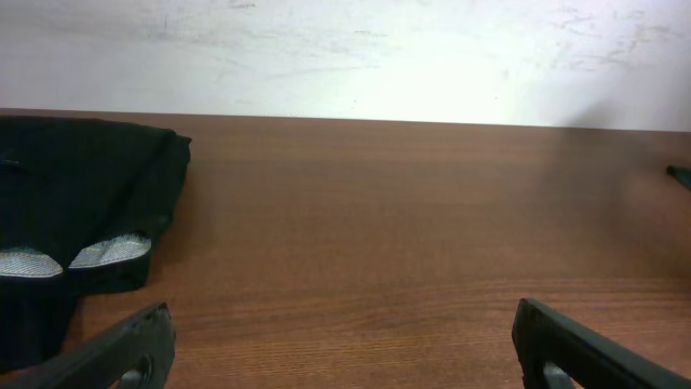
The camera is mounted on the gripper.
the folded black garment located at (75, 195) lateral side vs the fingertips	Left.
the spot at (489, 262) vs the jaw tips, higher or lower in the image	Higher.
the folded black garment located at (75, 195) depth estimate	0.290 metres.
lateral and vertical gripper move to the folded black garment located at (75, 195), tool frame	0.226 metres left; 0.055 metres down.
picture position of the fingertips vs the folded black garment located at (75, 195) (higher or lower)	Lower.
